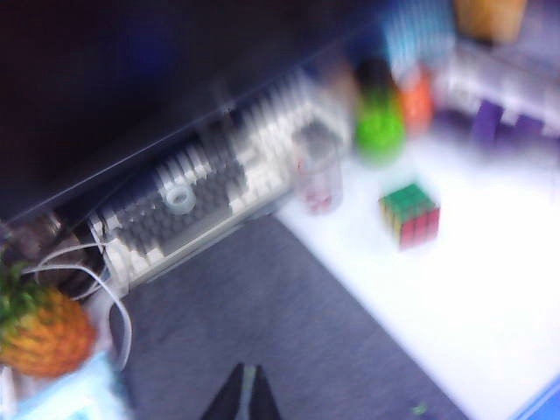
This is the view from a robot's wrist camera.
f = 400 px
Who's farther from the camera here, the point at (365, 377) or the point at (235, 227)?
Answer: The point at (235, 227).
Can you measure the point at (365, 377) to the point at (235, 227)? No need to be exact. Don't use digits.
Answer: Twenty-eight centimetres.
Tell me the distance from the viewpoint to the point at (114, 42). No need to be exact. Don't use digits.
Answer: Forty-two centimetres.
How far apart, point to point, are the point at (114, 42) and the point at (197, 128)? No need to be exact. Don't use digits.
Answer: Fifteen centimetres.
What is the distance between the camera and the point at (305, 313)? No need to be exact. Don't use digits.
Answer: Forty-eight centimetres.
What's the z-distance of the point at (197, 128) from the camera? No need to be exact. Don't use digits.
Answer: Fifty-four centimetres.
